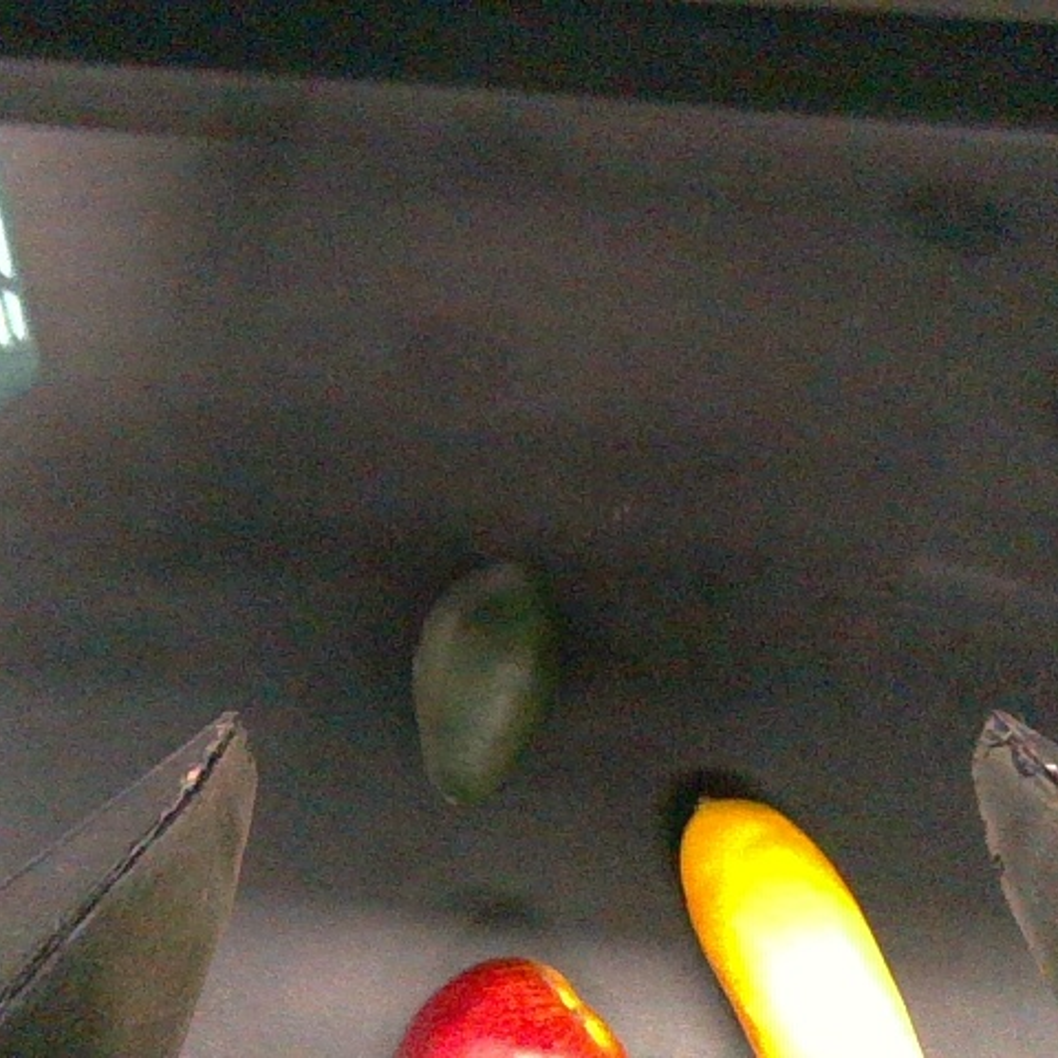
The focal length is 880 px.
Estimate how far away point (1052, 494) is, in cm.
42.6
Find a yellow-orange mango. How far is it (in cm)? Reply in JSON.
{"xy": [790, 926], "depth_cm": 27.4}
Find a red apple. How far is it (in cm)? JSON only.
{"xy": [508, 1010], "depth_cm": 27.2}
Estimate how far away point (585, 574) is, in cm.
40.1
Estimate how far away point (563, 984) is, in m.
0.29
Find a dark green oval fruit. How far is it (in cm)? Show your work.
Pixel: (481, 673)
Opposite edges: (411, 682), (554, 682)
Span in pixels = 554 - 411 = 143 px
Physical span ≈ 5.6 cm
Distance from the camera = focal length × physical span / span in pixels = 880 × 5.6 / 143 = 34.5 cm
